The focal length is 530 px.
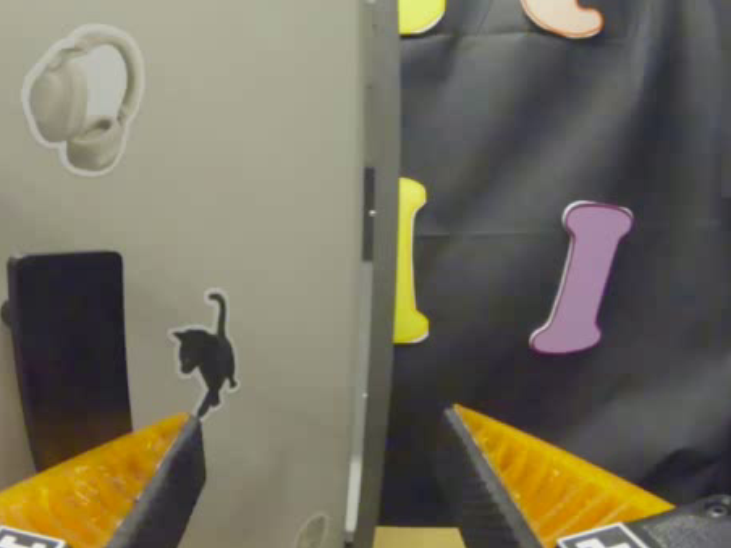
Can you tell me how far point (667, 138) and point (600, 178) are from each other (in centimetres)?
15.5

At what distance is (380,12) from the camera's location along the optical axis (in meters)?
0.279

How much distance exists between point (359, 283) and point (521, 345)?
58.6 cm

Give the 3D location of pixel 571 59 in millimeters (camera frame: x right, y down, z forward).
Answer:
(359, -395, 753)

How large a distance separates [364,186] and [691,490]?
96.5 centimetres

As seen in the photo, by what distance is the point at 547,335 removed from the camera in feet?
2.644

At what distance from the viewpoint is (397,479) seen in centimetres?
87.8

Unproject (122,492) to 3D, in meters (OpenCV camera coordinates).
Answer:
(-0.054, 0.060, 0.101)

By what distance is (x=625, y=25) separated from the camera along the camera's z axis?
0.730 m

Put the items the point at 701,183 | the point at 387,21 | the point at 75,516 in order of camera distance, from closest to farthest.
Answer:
the point at 75,516
the point at 387,21
the point at 701,183

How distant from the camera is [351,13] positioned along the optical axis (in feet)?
0.873

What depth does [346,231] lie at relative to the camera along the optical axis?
0.285 meters

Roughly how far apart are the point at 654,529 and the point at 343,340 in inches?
9.03

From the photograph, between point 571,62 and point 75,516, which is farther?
point 571,62

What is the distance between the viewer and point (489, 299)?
808 mm

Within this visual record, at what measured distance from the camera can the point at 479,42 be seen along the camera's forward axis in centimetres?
76.7

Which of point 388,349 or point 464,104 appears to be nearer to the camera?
point 388,349

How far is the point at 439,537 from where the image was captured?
0.816 m

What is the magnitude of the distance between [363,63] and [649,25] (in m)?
0.762

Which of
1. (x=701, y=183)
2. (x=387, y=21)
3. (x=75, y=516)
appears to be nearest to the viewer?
(x=75, y=516)

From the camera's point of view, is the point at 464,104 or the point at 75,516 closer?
the point at 75,516

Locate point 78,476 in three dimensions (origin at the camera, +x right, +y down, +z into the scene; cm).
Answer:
(-6.7, 5.8, 10.3)

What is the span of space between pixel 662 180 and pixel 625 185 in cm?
7.3
